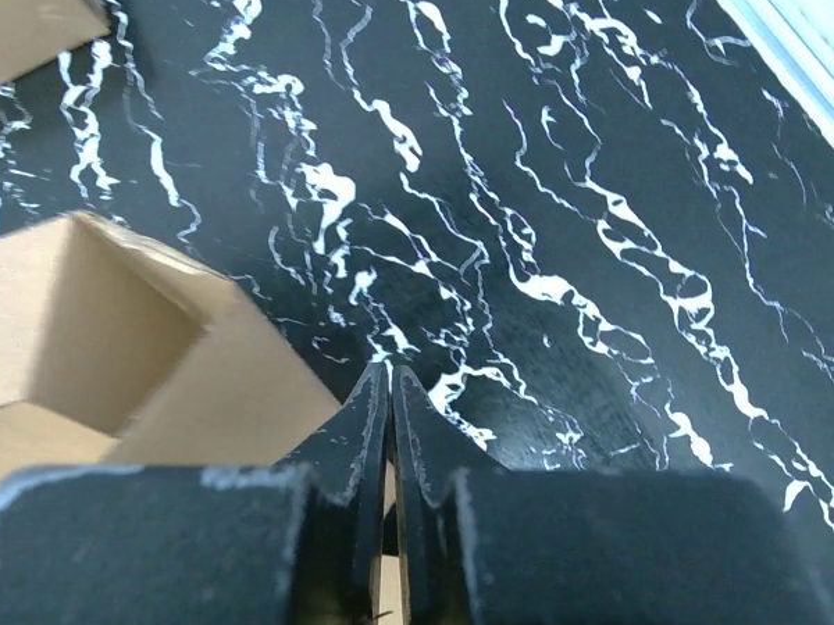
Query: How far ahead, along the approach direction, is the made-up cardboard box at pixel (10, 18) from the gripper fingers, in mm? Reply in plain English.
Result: The remaining forward travel before the fingers are even with the made-up cardboard box at pixel (10, 18) is 272 mm.
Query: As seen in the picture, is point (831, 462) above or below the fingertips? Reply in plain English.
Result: In the picture, point (831, 462) is below the fingertips.
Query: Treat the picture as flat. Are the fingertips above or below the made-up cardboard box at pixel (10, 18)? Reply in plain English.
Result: In the picture, the fingertips are below the made-up cardboard box at pixel (10, 18).
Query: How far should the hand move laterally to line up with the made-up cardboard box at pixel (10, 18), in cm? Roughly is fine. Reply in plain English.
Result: Seen from the wrist camera, the made-up cardboard box at pixel (10, 18) is offset from the fingertips by 24 cm to the left.
